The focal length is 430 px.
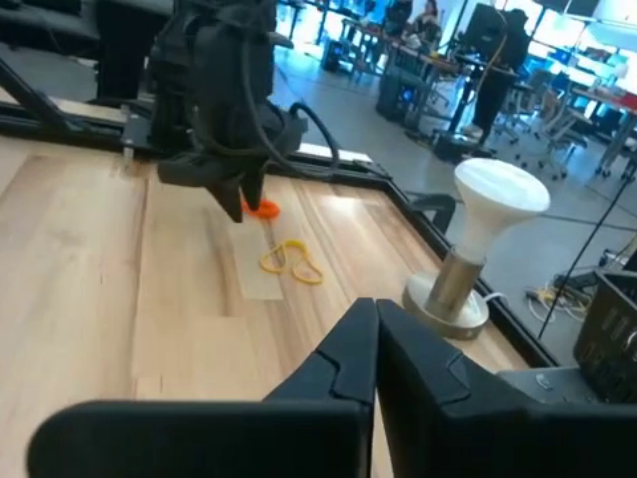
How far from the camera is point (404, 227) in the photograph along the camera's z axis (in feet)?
2.171

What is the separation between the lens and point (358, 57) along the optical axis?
503.9 centimetres

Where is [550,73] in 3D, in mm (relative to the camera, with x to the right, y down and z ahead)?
(2533, -1806, 4544)

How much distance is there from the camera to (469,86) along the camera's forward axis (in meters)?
4.383

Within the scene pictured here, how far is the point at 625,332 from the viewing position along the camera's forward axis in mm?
198

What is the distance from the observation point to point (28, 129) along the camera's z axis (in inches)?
22.35

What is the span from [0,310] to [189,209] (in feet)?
0.778

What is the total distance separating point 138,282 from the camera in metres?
0.400

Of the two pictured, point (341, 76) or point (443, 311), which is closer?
point (443, 311)

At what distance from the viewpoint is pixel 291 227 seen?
22.20 inches

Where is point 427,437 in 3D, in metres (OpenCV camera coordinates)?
(0.016, 0.029, 0.061)

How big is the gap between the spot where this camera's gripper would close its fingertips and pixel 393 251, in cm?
48.7

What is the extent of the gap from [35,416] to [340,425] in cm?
30.9

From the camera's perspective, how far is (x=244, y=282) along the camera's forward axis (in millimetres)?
442

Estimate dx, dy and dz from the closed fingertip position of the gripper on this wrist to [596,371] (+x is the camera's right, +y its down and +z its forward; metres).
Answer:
(0.129, 0.049, 0.106)

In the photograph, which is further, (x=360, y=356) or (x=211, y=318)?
(x=211, y=318)

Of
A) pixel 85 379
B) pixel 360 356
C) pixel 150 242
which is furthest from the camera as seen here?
pixel 150 242

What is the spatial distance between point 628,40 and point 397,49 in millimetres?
2375

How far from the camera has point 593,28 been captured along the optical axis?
435.0 centimetres

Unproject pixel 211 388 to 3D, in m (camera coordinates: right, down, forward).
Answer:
(-0.079, 0.111, 0.321)

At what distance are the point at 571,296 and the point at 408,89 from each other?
9.996 ft

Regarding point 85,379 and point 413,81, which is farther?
point 413,81

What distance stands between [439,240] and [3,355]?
0.511 meters

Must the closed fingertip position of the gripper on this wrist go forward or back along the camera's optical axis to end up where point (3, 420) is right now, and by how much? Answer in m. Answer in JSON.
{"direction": "forward", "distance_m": 0.154}

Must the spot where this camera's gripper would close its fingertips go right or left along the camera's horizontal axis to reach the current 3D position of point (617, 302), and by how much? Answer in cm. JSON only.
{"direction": "right", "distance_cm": 13.0}

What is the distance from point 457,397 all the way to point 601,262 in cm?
354.8

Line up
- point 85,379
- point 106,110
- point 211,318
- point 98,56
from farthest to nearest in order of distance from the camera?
point 98,56 → point 106,110 → point 211,318 → point 85,379
